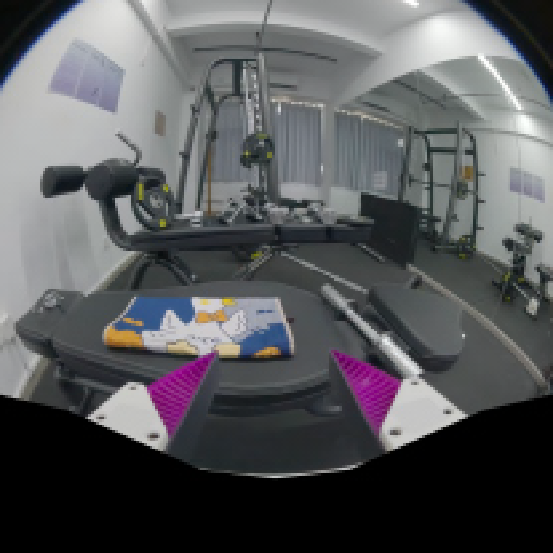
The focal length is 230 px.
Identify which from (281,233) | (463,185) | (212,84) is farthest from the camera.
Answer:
(212,84)

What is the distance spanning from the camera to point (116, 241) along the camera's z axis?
0.958m

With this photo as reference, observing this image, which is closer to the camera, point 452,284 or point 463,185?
point 452,284

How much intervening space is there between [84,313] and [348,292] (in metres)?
1.693

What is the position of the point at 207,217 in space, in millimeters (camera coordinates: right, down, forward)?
(-347, -291, 1108)

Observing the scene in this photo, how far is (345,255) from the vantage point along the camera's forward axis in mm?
2670

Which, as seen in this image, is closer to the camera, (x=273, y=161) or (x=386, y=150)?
(x=273, y=161)

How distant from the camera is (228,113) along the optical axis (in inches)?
149.39

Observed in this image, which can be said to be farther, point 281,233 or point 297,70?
point 297,70

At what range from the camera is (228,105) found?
12.173 ft

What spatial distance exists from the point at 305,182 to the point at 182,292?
4700mm

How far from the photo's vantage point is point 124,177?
27.52 inches

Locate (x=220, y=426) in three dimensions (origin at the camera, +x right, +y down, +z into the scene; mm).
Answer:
(-217, 588, 757)

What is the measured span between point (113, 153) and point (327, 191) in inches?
165.58

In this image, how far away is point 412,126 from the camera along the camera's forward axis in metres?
3.446

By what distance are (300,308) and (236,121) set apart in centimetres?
470.3

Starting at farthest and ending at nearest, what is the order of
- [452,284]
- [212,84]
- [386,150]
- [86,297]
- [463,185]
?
[386,150] → [212,84] → [463,185] → [452,284] → [86,297]

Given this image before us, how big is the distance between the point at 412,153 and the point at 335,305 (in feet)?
17.072

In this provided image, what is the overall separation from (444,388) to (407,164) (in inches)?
175.39

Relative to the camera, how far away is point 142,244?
89.5 cm

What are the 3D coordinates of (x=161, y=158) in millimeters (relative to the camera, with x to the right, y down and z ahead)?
(-1620, -1636, 2695)

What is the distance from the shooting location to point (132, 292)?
1.781 ft

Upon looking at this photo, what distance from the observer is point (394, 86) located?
10.268 ft
